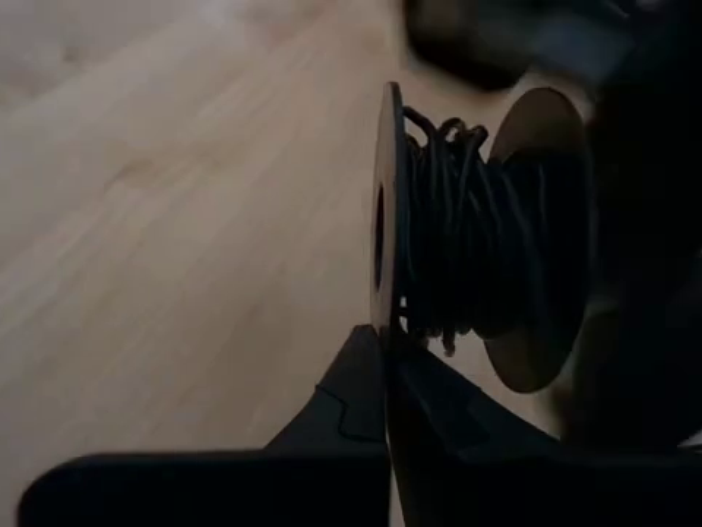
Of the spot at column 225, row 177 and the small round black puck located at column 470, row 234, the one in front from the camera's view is the small round black puck located at column 470, row 234.
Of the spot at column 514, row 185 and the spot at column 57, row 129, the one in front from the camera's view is the spot at column 514, row 185.
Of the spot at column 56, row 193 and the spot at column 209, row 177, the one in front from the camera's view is the spot at column 56, row 193.
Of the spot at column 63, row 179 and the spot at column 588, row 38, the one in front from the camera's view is the spot at column 588, row 38.
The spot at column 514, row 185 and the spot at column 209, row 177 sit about 0.125 m from each other.
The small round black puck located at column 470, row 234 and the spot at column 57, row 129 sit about 0.157 m from each other.
